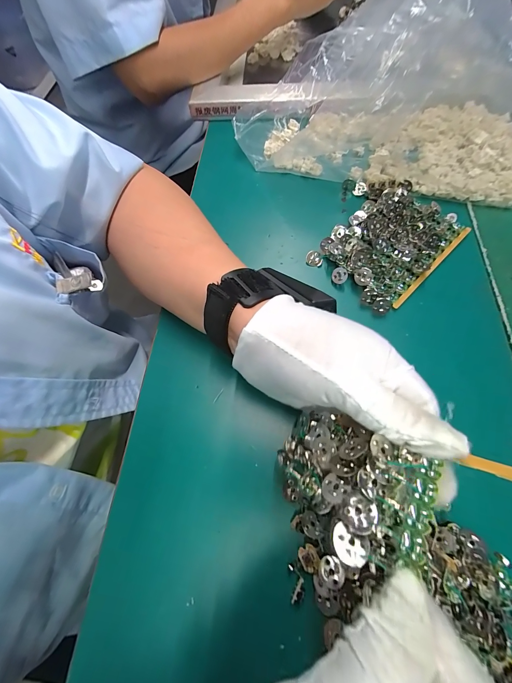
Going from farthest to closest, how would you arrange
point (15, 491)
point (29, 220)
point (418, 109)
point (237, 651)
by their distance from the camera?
point (418, 109), point (237, 651), point (29, 220), point (15, 491)

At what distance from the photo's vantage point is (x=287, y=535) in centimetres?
26.9

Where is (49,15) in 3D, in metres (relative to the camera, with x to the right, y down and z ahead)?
(-0.242, -0.381, 0.279)

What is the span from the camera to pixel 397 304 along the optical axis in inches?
10.37

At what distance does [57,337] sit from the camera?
0.193 metres

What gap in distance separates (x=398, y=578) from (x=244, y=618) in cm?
16.7

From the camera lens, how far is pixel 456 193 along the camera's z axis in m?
0.299

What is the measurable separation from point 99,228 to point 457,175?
1.230 feet

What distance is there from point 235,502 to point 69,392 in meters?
0.176

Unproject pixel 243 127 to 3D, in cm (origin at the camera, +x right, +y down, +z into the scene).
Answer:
(-1.6, -26.0, 31.5)

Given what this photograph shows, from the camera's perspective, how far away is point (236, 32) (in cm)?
32.9

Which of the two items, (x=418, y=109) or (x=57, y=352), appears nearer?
(x=57, y=352)

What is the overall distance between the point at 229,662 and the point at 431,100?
0.573m

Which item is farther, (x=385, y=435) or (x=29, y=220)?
(x=29, y=220)

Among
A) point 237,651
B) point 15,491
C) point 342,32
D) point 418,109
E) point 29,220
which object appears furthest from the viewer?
point 418,109

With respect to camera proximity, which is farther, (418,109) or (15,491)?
(418,109)

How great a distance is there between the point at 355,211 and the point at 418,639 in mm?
306

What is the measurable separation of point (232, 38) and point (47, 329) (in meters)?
0.429

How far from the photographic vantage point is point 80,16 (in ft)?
0.903

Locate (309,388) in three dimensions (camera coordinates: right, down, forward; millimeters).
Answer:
(28, 22, 162)

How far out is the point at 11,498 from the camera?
0.177 metres

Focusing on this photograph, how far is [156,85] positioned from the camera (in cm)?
33.2

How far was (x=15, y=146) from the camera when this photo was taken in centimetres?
17.2
